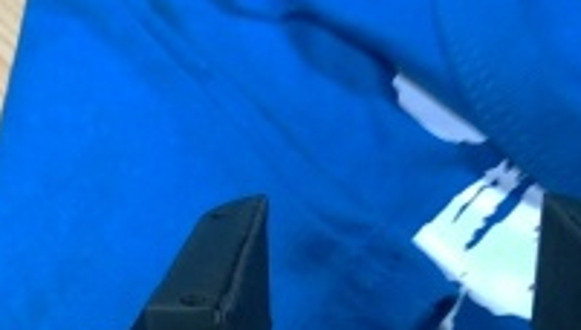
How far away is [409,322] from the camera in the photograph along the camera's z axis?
0.371 ft

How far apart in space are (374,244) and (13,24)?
10.5cm

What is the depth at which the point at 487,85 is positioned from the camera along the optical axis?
121mm

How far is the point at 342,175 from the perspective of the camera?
13.1cm

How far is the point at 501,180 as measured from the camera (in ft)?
0.414

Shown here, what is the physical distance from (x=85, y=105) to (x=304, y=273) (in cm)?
7.0

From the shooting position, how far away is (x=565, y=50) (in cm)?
12.4

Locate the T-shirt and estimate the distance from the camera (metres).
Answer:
(169, 114), 0.143 metres

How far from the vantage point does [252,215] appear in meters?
0.091

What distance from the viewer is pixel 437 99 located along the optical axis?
0.436ft

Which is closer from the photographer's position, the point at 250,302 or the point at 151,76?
the point at 250,302

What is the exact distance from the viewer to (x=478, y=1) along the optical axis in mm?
129

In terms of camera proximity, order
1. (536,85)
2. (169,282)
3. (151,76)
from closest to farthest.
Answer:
(169,282)
(536,85)
(151,76)

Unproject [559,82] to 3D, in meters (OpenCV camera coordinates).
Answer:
(0.052, -0.016, 0.119)

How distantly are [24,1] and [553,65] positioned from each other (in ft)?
0.414

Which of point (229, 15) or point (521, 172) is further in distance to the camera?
point (229, 15)

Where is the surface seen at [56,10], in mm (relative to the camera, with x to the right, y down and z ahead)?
(-56, -37, 159)
